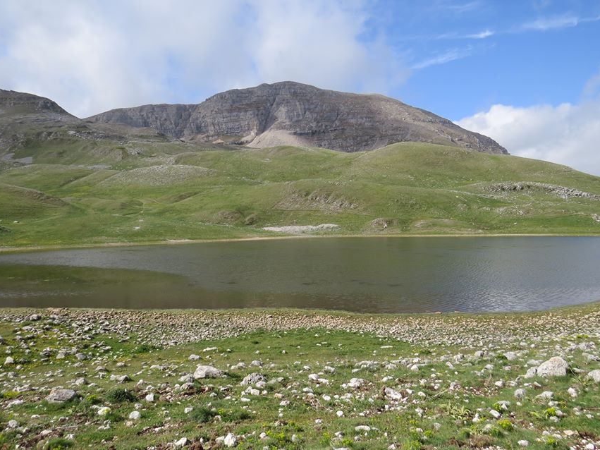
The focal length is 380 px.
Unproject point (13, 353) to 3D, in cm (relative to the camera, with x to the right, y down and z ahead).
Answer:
(-1758, 791, 2278)

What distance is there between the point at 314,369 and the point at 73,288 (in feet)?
153

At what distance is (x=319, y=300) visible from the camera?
45.2 m

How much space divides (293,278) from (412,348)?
32.4 metres

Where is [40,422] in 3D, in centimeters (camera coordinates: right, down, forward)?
(-880, 669, 1264)

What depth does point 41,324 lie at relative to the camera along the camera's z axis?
29.9m

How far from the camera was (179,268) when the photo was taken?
6758cm

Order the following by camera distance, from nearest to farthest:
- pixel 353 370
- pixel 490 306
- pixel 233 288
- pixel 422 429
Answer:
pixel 422 429 < pixel 353 370 < pixel 490 306 < pixel 233 288

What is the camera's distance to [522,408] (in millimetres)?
12726

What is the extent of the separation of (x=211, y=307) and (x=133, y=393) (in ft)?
90.0

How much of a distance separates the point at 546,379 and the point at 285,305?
100 feet

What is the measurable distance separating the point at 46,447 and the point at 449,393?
1366 centimetres

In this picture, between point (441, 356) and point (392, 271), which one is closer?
point (441, 356)

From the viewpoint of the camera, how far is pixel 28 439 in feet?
37.8

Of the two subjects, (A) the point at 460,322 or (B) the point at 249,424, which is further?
(A) the point at 460,322

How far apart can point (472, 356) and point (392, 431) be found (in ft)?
34.5

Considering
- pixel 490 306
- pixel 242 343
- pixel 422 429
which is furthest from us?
pixel 490 306

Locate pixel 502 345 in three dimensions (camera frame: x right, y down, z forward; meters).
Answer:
(12.92, 7.72, 25.01)

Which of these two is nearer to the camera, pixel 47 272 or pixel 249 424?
pixel 249 424

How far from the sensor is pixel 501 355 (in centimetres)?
1963

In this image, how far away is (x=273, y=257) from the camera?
78.6 m

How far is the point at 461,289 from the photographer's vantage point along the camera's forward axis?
4934cm

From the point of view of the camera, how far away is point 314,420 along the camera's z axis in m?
12.8
